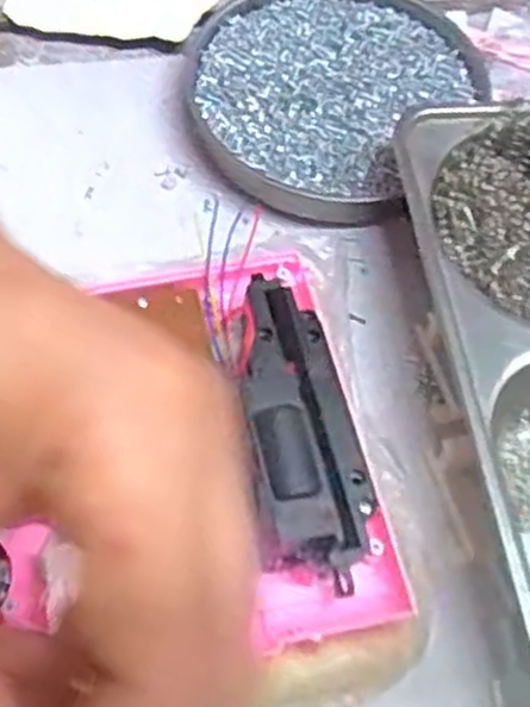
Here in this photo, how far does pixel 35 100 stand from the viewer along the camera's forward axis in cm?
41.1

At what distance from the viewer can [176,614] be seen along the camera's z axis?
0.129 meters

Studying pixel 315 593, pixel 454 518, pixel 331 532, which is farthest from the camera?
pixel 454 518

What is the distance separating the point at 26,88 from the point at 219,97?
0.100m

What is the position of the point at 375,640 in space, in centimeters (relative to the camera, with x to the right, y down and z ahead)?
(3.2, 8.5, 27.1)

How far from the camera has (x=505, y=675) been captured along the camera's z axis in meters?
0.304

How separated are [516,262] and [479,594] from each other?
0.122m

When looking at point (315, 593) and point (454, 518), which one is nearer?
point (315, 593)

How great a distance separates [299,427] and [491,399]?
79 mm

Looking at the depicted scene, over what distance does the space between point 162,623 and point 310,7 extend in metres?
0.368

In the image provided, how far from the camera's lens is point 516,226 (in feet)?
1.126

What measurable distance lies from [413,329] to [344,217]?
0.057m

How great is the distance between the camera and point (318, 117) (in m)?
0.401

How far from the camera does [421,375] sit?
0.354 metres

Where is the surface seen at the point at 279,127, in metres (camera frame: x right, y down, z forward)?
(0.006, -0.107, 0.397)

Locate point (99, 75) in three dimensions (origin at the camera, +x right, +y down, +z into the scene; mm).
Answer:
(-82, -139, 410)

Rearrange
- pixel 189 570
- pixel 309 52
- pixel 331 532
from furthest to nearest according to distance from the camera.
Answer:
1. pixel 309 52
2. pixel 331 532
3. pixel 189 570

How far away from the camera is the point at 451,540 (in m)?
0.325

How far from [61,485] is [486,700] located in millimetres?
216

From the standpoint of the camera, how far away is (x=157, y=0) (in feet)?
1.403

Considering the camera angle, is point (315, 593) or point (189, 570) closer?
point (189, 570)

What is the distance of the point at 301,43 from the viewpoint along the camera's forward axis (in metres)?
0.415
